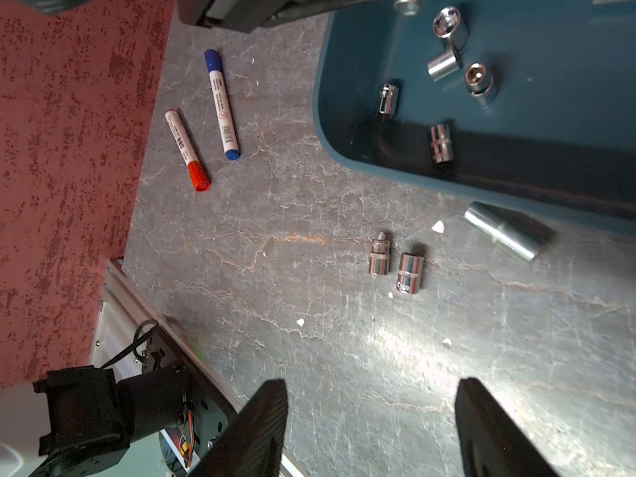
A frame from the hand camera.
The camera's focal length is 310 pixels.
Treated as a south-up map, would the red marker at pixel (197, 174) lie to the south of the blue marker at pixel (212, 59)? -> no
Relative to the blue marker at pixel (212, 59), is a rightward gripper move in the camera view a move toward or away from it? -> away from
